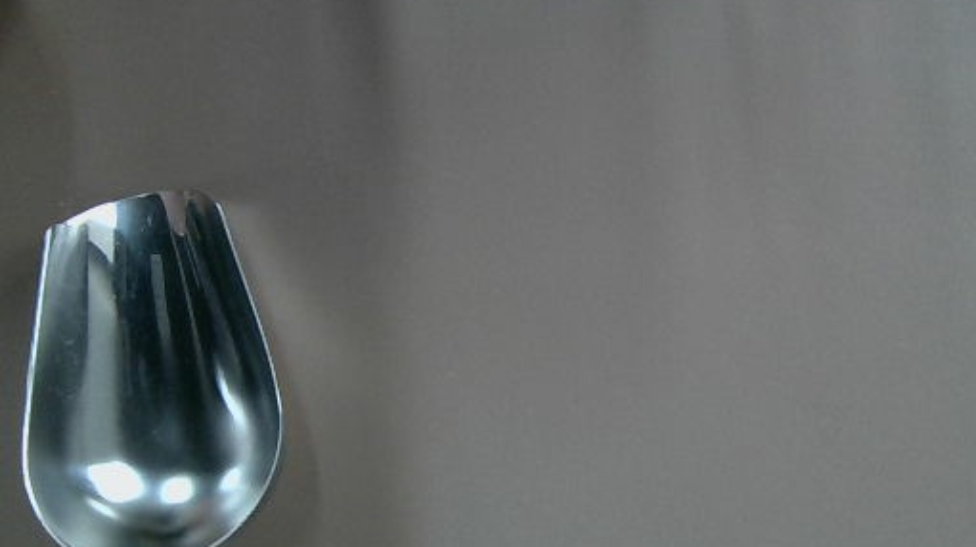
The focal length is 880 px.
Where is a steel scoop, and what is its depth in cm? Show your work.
Location: (152, 396)
Opposite edges: (21, 444), (276, 464)
Size in the image = sqrt((276 - 21)^2 + (464 - 444)^2) = 256 px
Actual size ≈ 9.7 cm
Distance = focal length * actual size / size in the image = 880 * 9.7 / 256 = 33.3 cm
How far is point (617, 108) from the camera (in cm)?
38.0
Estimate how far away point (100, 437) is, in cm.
34.1
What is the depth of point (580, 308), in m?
0.379
